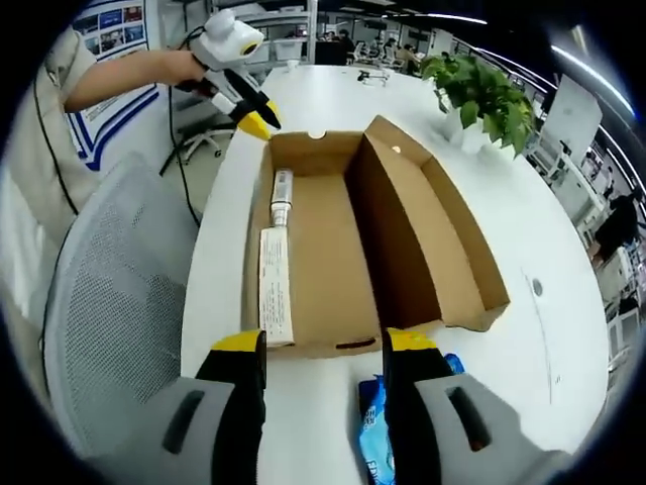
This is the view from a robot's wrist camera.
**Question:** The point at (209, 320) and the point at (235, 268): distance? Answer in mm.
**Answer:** 78 mm

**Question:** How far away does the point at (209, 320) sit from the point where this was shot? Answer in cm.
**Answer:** 21.8 cm

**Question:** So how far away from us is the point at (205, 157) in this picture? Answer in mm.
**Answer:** 1698 mm

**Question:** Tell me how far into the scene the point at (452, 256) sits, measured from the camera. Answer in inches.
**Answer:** 9.2 in

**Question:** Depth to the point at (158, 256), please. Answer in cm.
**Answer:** 23.3 cm

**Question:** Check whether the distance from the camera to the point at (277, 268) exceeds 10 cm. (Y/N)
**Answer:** Y

